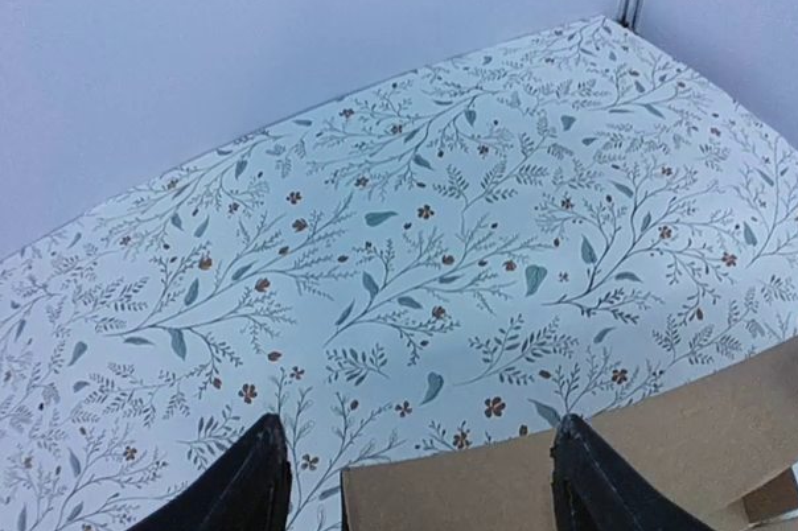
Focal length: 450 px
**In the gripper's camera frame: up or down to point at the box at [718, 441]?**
Down, in the camera frame.

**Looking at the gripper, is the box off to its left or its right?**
My answer: right.

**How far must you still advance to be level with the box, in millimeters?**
Close to 23 mm.

